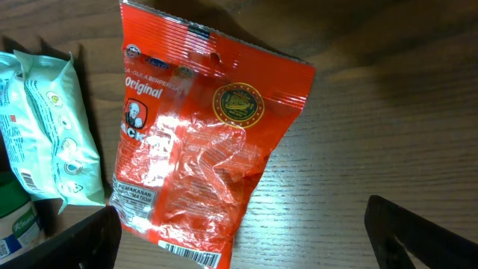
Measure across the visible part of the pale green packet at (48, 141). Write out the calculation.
Physical size ≈ 12.3 cm
Opposite edges: (25, 54), (66, 205)
Apparent size = √((66 − 25)² + (205 − 54)²) = 156 px
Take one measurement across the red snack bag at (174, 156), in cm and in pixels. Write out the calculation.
Physical size ≈ 14.0 cm
Opposite edges: (145, 238), (220, 33)
Apparent size = √((220 − 145)² + (238 − 33)²) = 218 px
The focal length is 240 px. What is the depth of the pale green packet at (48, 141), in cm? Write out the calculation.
Distance = focal length × physical size / apparent size = 240 × 12.3 / 156 = 18.9 cm
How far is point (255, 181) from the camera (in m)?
0.161
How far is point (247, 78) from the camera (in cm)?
13.8
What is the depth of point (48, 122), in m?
0.182
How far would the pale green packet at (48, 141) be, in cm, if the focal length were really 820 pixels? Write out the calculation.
Distance = focal length × physical size / apparent size = 820 × 12.3 / 156 = 64.7 cm
